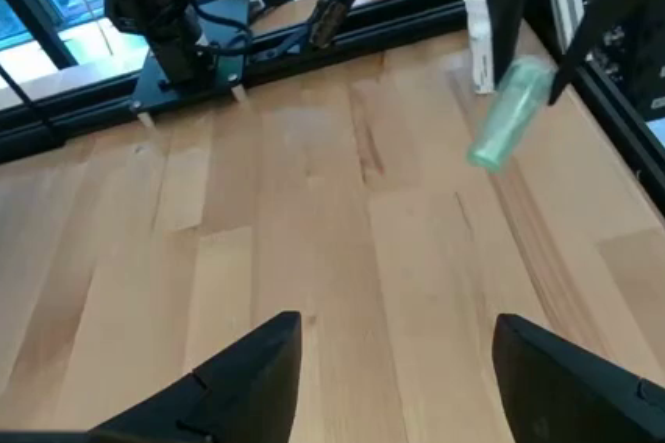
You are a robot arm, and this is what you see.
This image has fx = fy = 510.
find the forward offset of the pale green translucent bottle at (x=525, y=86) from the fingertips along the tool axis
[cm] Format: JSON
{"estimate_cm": 19.0}
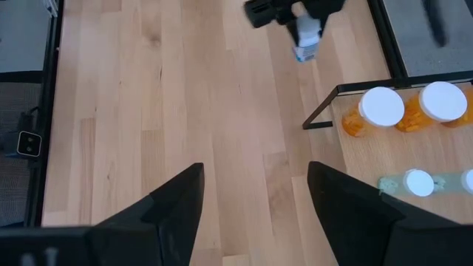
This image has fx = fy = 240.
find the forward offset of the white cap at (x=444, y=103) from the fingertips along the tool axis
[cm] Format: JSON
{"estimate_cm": 15.4}
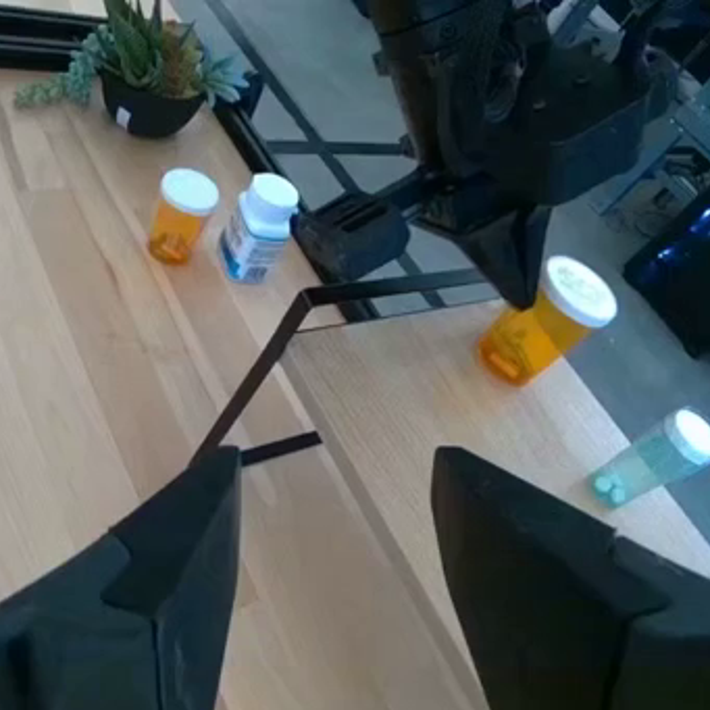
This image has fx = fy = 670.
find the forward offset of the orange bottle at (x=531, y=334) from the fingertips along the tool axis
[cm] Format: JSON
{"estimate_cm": 26.2}
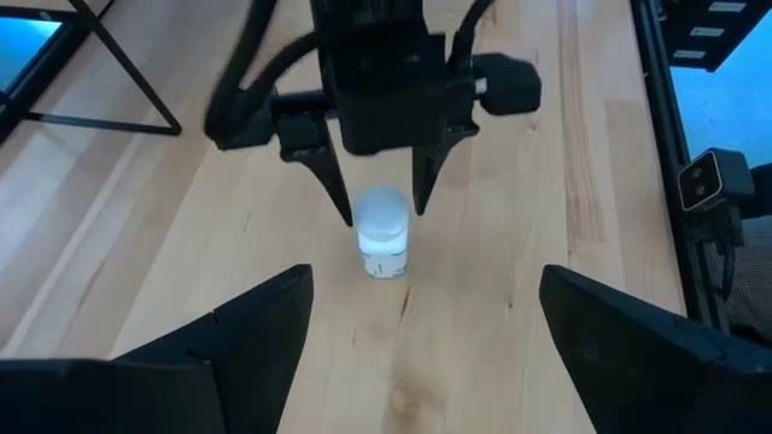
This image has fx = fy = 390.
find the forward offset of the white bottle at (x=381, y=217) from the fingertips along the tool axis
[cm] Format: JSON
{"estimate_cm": 16.7}
